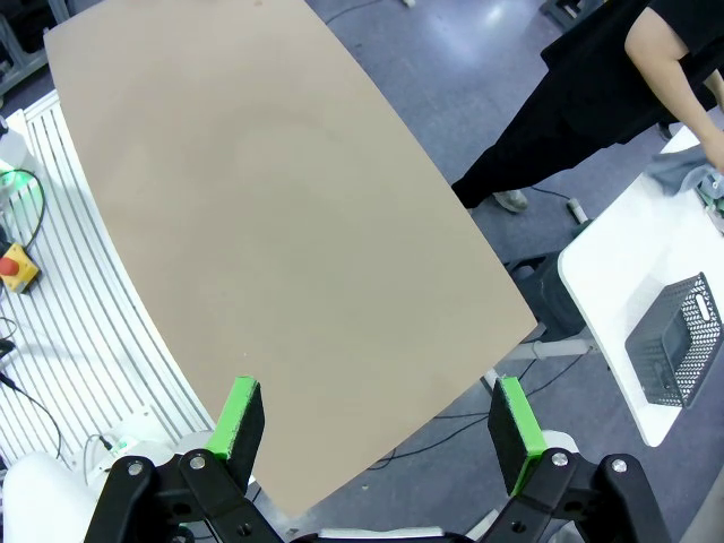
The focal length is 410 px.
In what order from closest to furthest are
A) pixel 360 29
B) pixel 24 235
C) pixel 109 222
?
pixel 109 222 < pixel 24 235 < pixel 360 29

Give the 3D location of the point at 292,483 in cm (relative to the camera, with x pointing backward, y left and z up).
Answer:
(-60.9, 11.7, -33.2)

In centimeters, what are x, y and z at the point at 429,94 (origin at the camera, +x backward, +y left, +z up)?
(-192.7, -33.2, 94.7)

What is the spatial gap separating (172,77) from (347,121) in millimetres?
375

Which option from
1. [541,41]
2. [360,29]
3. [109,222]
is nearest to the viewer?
[109,222]

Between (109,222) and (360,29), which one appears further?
(360,29)

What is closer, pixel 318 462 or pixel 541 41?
pixel 318 462

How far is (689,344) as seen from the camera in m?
0.903

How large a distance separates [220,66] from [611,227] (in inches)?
38.49

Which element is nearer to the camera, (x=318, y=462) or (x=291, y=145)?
(x=318, y=462)

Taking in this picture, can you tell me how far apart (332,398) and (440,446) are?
1.125 meters

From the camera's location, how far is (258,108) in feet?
2.382

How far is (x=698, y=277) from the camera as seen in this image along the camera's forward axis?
0.776 m

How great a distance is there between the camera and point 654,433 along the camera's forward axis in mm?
820

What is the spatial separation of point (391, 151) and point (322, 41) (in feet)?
1.015

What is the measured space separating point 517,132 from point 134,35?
1084mm

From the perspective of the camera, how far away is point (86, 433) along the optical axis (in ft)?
2.143

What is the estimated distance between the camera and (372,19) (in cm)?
196.3

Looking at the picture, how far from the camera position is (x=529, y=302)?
4.681ft

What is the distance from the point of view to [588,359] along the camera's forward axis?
183.8cm

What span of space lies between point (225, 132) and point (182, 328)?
0.364 m

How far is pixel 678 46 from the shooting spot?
552 millimetres

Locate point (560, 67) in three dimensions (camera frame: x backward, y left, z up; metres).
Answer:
(-0.876, -0.508, 0.551)
